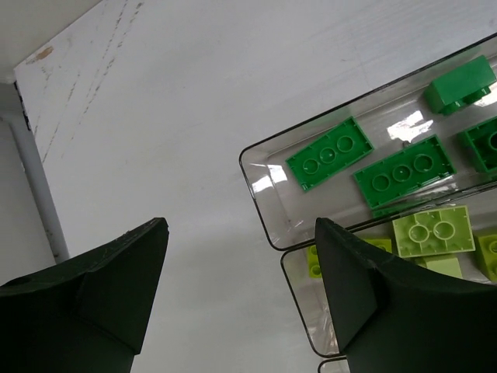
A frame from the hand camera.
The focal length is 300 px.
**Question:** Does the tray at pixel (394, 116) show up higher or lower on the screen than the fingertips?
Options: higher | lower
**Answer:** higher

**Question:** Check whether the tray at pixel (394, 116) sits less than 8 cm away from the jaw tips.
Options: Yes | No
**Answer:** No

